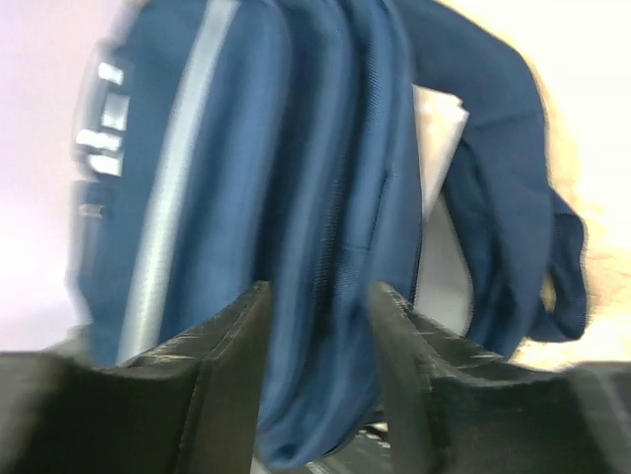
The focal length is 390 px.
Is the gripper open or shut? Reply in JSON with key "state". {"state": "open"}
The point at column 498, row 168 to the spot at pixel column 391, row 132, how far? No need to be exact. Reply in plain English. Approximately 77 millimetres.
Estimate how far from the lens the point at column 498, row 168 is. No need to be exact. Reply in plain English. 207 millimetres or so.
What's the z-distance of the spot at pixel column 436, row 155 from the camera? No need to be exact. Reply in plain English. 179 millimetres from the camera.
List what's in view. Navy fabric bag, pale surface, dark gripper fingers
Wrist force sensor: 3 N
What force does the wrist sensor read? The wrist force sensor reads 3 N.
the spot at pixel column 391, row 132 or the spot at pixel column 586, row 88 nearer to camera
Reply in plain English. It's the spot at pixel column 391, row 132.
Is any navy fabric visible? Yes, there is.
